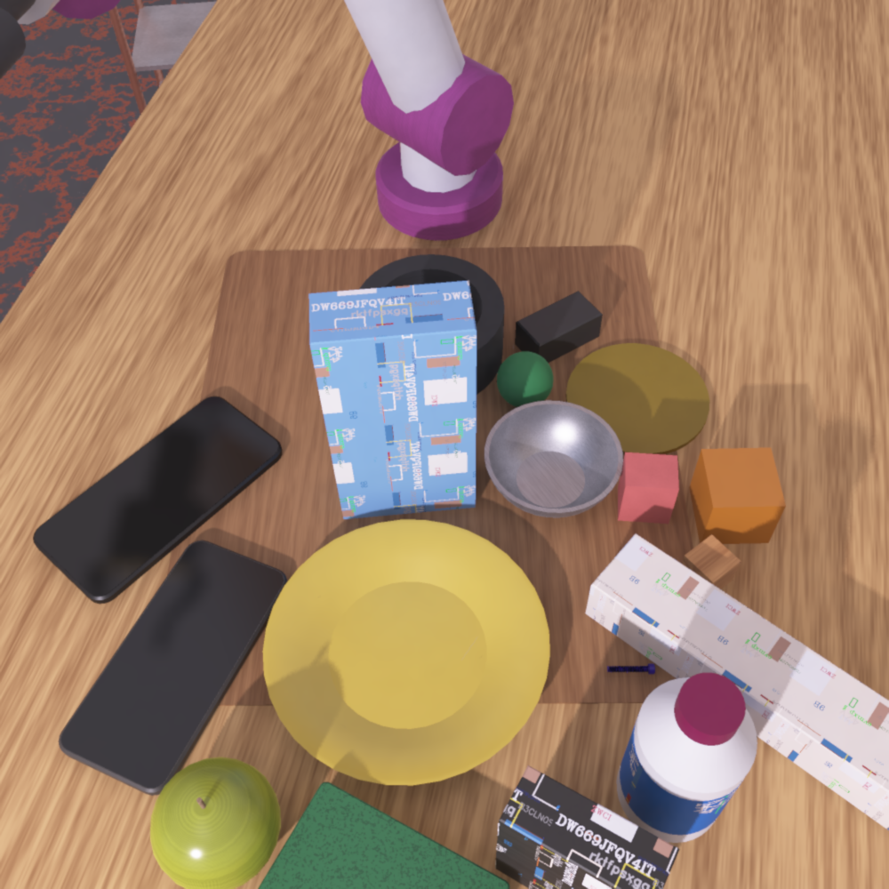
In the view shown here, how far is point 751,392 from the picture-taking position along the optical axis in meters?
0.72

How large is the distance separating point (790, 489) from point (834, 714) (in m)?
0.18

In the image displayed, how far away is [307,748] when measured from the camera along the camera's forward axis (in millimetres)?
550

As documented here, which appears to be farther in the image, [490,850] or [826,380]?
[826,380]

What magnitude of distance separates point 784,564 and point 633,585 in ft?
0.39

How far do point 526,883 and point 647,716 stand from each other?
0.379ft

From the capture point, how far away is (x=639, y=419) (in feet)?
2.29

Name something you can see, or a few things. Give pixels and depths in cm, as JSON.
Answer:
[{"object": "cube", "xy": [712, 562], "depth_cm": 60.7}]

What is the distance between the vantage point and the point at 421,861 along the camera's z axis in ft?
1.66

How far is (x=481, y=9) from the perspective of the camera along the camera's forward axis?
3.355 feet

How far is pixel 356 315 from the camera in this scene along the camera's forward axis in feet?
1.74

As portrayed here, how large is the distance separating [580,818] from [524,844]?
0.03m

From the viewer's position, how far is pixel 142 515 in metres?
0.66

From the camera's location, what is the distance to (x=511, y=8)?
102.2 cm

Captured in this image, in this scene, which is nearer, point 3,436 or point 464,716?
point 464,716

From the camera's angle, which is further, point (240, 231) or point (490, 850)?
point (240, 231)

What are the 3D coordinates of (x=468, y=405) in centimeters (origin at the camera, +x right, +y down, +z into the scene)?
(1.4, -2.2, 57.4)

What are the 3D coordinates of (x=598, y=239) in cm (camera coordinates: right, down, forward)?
(12.6, -16.7, 81.5)
